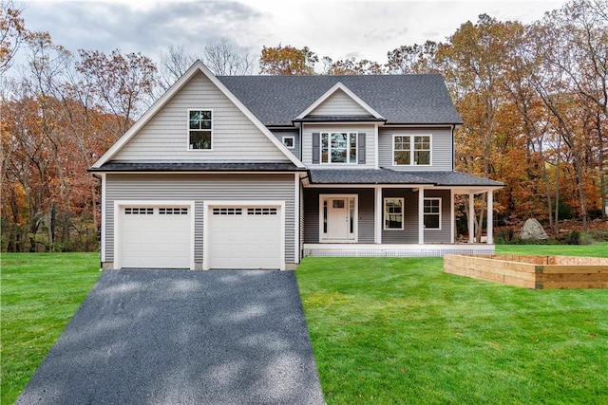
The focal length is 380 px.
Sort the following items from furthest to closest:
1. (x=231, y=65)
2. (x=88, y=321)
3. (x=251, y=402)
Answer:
(x=231, y=65) > (x=88, y=321) > (x=251, y=402)

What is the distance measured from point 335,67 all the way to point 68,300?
28.4 meters

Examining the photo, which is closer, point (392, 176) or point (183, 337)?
point (183, 337)

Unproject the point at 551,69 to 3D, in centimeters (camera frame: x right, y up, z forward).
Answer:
(1650, 887, 2533)

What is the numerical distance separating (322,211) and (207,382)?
1194cm

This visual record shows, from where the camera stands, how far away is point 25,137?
82.2ft

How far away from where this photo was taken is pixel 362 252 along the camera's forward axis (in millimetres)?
15102

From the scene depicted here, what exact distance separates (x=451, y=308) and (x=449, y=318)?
20.8 inches

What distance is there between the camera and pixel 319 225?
55.8ft

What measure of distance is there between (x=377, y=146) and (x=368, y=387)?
1292 cm

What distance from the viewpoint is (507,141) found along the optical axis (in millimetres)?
30781

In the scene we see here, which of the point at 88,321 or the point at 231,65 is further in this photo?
the point at 231,65

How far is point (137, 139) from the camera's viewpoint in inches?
502

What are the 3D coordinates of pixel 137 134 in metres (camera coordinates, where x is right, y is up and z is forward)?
(-5.59, 2.29, 12.74)

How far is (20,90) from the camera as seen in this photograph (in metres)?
24.6

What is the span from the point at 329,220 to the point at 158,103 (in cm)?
857

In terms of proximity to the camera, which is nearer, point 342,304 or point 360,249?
point 342,304

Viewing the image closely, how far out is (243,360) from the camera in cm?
607

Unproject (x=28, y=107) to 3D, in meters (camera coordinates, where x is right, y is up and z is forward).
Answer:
(-17.87, 6.17, 24.69)

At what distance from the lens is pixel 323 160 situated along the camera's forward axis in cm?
1706

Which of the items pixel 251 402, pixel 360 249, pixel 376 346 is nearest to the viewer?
pixel 251 402

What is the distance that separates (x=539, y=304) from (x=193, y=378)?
6470mm

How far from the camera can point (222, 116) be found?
12.7m
